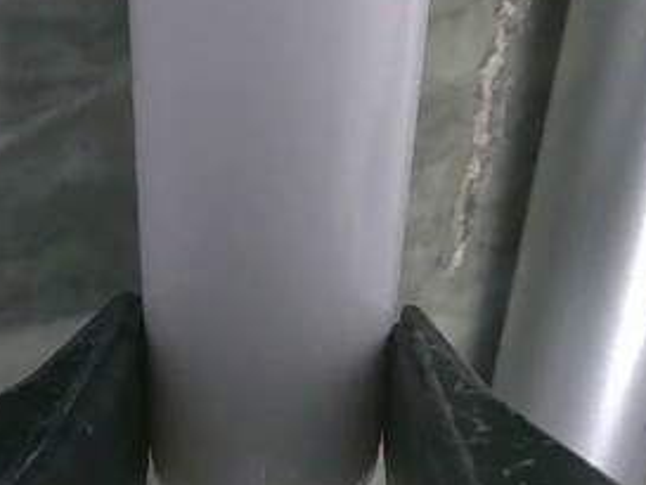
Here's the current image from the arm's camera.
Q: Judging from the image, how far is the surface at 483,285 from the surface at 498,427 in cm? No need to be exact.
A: 9cm
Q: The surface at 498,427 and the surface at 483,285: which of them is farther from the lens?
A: The surface at 483,285
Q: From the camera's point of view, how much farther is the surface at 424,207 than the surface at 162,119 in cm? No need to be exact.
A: 6cm
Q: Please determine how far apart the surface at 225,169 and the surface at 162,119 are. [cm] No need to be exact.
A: 1cm
